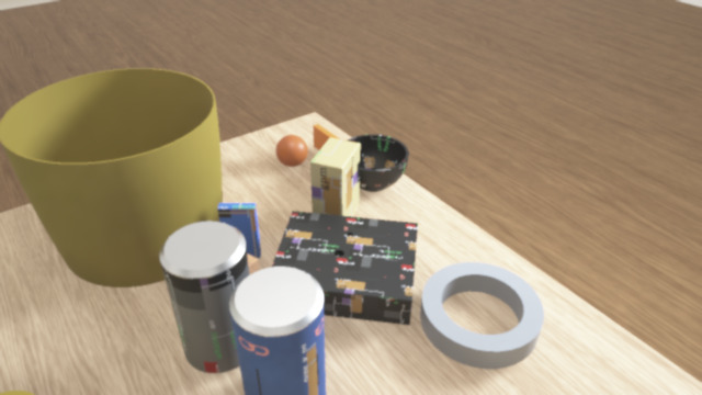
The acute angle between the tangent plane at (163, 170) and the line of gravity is 2°.
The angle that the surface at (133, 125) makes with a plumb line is 4°.
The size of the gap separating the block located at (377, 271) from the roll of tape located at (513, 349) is 0.9cm.
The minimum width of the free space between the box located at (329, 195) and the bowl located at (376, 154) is 1.2cm.
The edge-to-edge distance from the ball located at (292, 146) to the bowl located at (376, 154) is 5.2cm.
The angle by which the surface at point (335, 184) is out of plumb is 0°.
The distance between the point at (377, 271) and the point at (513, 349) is 14.2cm.
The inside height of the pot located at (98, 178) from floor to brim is 14.8cm.
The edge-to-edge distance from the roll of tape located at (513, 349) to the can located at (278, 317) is 10.7cm.
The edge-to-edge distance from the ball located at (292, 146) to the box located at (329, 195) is 7.7cm.
